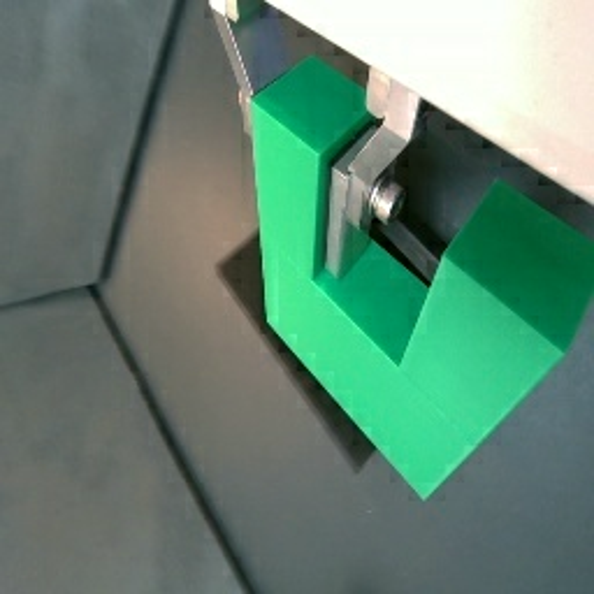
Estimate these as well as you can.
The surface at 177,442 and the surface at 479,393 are 10.6 in apart.
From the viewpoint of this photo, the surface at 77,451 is 12.2 in away.
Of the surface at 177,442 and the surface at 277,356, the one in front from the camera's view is the surface at 277,356.
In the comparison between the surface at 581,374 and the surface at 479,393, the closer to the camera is the surface at 479,393.
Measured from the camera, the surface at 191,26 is 10.7 in away.
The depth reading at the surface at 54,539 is 11.2 in.
